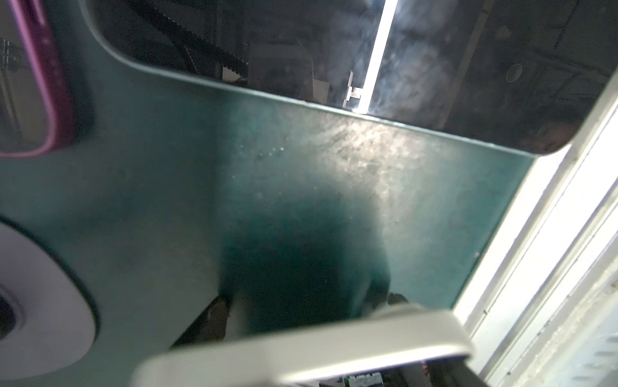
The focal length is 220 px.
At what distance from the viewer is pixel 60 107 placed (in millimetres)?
60

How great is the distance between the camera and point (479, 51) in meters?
0.064

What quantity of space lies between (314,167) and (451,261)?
0.253ft

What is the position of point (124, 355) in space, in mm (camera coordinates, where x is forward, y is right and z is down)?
(100, -84, 72)

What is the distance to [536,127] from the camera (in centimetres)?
7.5

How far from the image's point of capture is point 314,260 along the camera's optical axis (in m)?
0.091

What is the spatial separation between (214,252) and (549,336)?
0.603ft

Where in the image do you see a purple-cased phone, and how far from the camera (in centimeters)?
(56, 100), 5.9 centimeters

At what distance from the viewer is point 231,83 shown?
0.064 m

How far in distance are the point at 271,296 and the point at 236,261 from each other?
0.023m

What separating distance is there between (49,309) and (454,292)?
17.5cm

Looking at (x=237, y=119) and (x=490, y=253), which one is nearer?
(x=237, y=119)

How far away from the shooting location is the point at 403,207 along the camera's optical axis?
3.36 inches

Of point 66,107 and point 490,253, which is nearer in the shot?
point 66,107

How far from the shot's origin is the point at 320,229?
85mm

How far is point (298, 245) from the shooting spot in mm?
87

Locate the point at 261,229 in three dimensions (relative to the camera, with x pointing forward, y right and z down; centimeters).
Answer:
(8.3, -1.7, 1.5)
